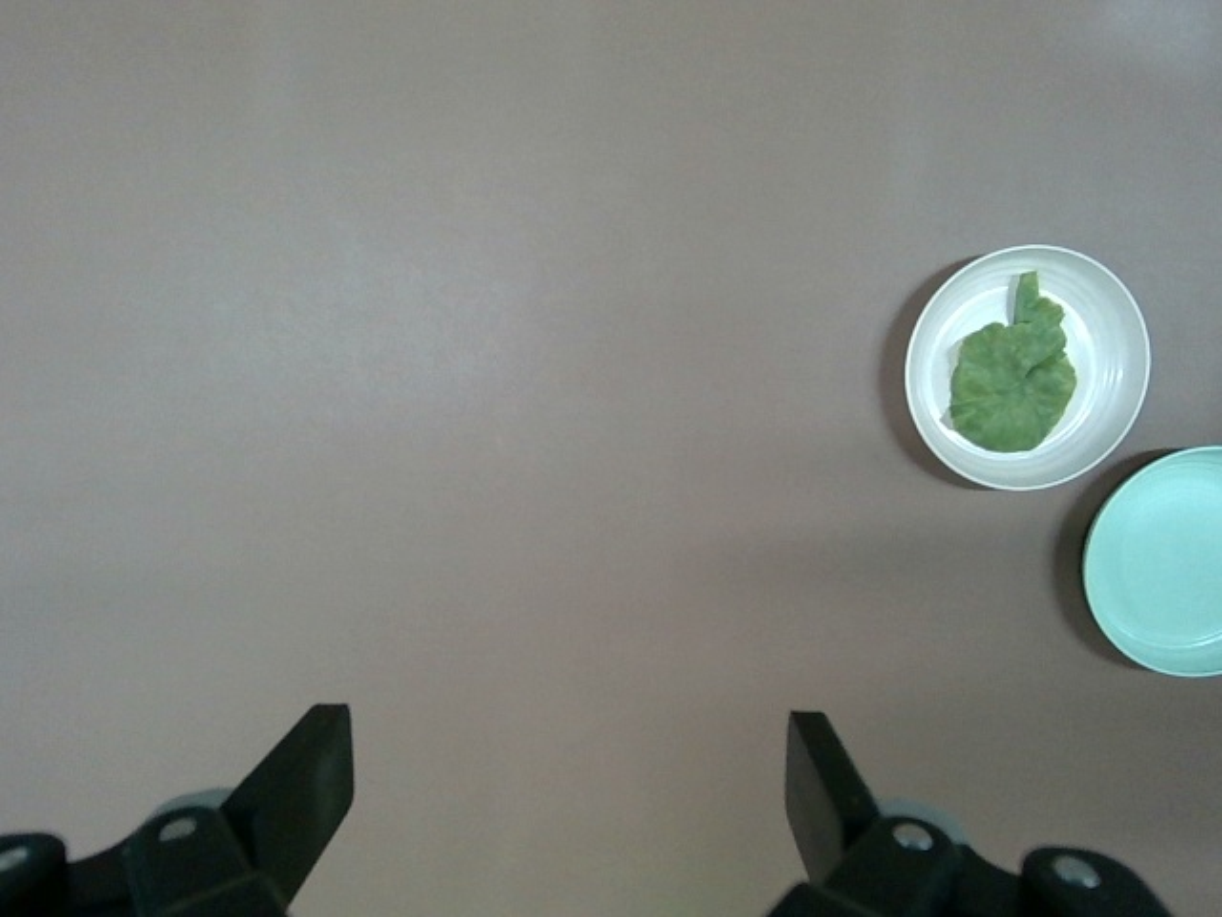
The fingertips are 47.7 cm off the table.
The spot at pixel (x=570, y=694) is 0.0 cm above the table.
